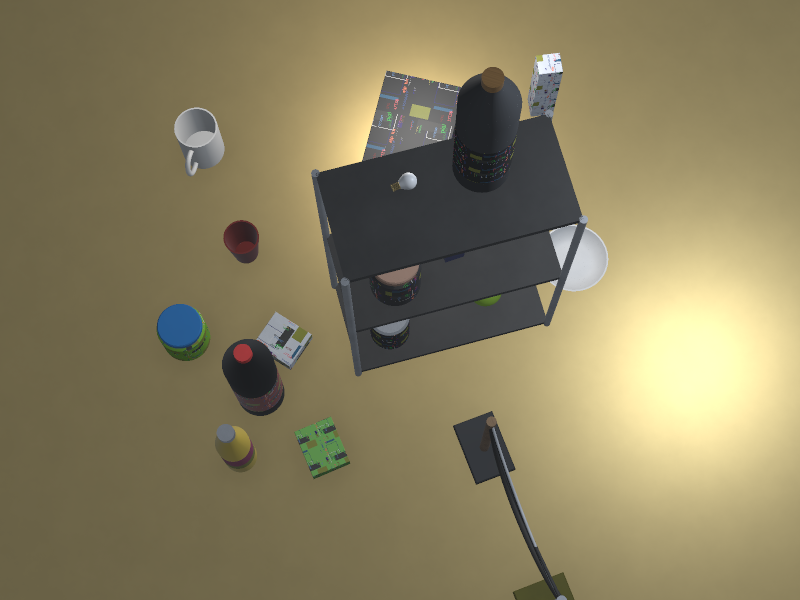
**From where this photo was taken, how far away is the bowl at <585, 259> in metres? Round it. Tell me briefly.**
2.7 m.

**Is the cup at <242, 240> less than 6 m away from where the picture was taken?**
yes

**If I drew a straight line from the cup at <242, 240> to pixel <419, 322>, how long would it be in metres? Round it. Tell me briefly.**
Close to 0.4 m.

